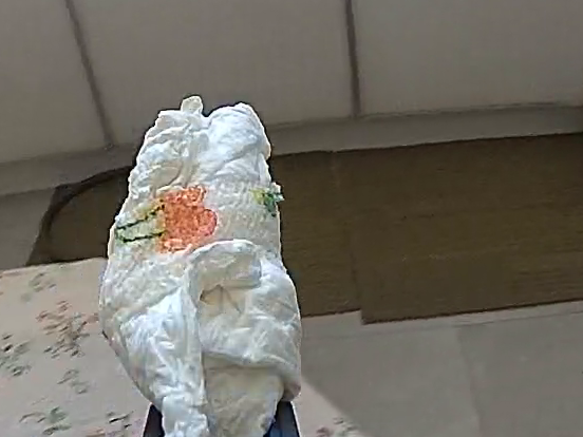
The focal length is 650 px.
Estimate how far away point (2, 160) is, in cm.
108.9
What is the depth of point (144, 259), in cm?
12.7
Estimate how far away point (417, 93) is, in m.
0.965
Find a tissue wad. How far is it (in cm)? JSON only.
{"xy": [203, 298], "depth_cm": 12.2}
